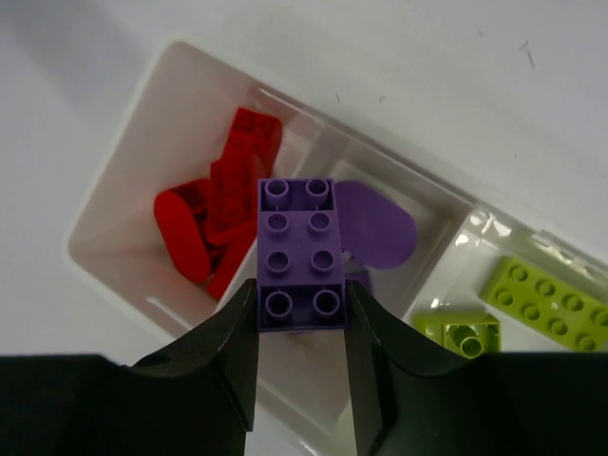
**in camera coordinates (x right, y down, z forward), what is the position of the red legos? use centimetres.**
(-5.2, -0.6, 21.5)

